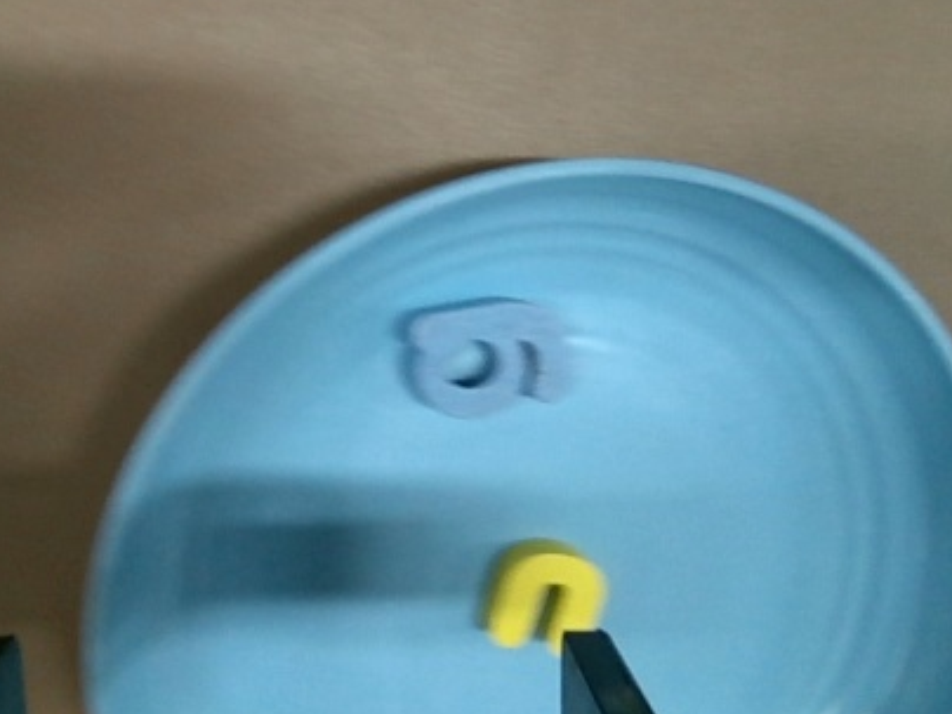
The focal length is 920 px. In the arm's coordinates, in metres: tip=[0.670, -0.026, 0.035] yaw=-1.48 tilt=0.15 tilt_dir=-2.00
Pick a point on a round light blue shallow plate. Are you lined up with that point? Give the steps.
Round light blue shallow plate: pixel (764, 448)
Spot straight below the gripper: (281, 561)
Offset right in the image: about 0.111 m
Offset up in the image: about 0.018 m
Image right, in the arm's axes = (cos(yaw), sin(yaw)) = (cos(-1.48), sin(-1.48)) = (0.091, -0.996)
Image up, in the arm's axes = (-sin(yaw), cos(yaw)) = (0.996, 0.091)
Move = offset right * image right + offset up * image up = 0.111 * (0.091, -0.996) + 0.018 * (0.996, 0.091) = (0.028, -0.109) m
Target = tip + move = (0.670, -0.026) + (0.028, -0.109) = (0.698, -0.135) m
Length of the move = sqrt(0.028^2 + (-0.109)^2) = 0.113 m
Lined up (within 0.02 m)? 0.113 >= 0.02, so no
